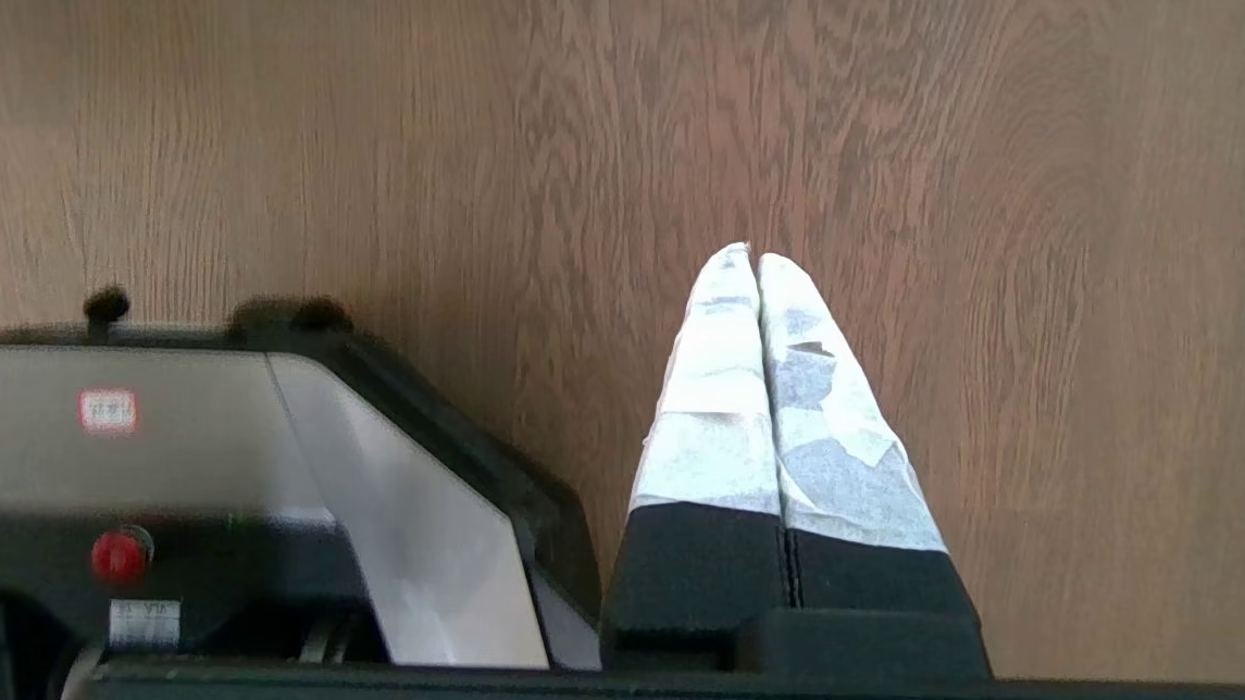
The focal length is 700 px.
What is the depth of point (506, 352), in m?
0.641
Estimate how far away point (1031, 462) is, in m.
0.676
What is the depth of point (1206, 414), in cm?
67.9
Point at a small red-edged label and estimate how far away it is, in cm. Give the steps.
Position in the image: (104, 402)
Edge pixels: (78, 410), (137, 410)
Size in the image = 137 - 78 = 59 px
Physical size ≈ 3.3 cm
Distance = focal length × physical size / size in the image = 700 × 3.3 / 59 = 39.2 cm
